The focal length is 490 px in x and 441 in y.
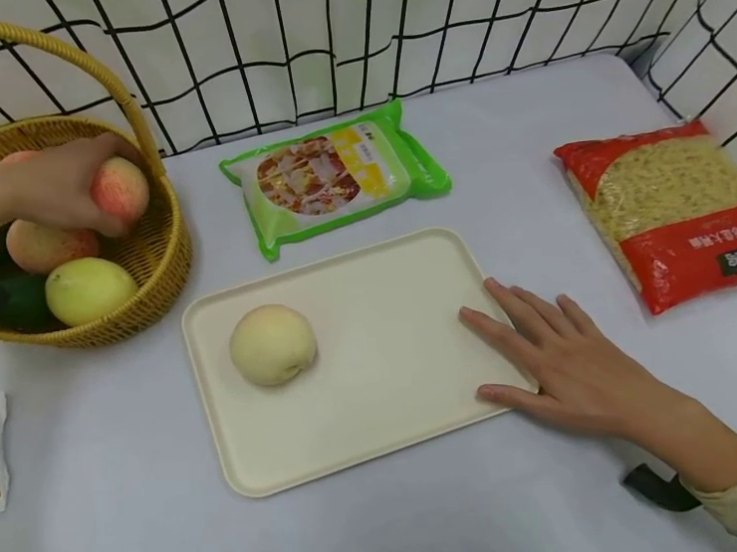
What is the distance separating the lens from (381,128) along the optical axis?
21.88 inches

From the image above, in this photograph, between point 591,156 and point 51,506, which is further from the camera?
point 591,156

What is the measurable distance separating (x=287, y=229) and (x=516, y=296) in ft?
0.784

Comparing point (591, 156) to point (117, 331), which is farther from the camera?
point (591, 156)

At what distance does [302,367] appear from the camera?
435 mm

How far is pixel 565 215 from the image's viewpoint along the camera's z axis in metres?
0.557

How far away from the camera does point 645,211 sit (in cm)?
52.1

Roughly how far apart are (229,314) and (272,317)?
0.236 ft

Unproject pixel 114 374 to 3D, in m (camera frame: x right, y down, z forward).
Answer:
(-0.242, 0.105, 0.443)

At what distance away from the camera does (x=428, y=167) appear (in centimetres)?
54.0

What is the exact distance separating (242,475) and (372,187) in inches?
13.24

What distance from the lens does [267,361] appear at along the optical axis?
404 mm

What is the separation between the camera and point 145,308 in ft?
1.413

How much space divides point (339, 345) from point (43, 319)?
0.294 meters

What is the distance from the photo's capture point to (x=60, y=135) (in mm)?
493

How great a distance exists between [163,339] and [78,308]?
9.0 centimetres

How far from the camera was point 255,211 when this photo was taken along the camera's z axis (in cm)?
50.7

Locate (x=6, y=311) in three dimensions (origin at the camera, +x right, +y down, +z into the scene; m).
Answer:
(-0.339, 0.037, 0.432)

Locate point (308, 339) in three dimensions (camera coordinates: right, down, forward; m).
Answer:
(-0.054, 0.064, 0.429)

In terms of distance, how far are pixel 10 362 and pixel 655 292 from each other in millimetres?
624

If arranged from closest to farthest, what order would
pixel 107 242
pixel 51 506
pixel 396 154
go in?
pixel 51 506, pixel 107 242, pixel 396 154

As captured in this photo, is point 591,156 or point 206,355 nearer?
point 206,355

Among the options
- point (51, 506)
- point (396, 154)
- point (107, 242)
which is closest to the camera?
point (51, 506)
